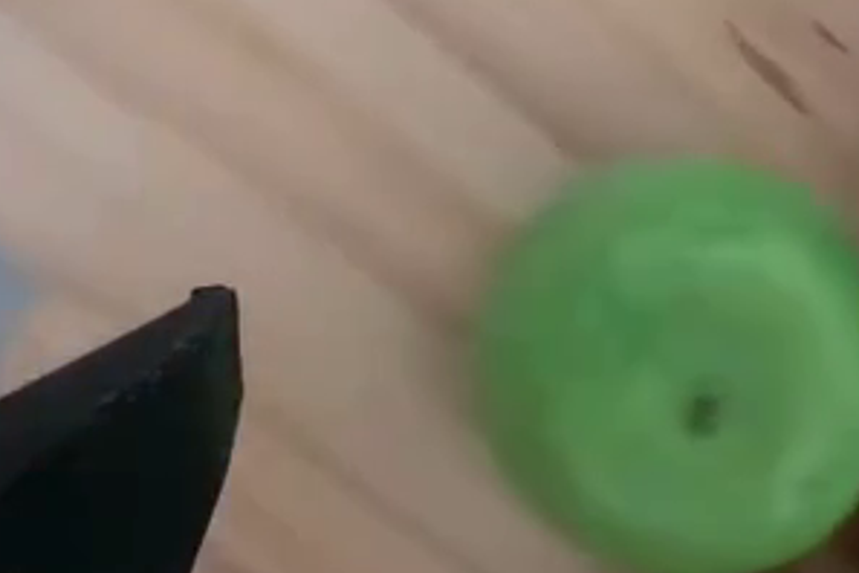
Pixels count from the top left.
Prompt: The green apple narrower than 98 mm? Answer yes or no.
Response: Yes.

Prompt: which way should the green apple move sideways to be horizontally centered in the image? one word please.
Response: Left.

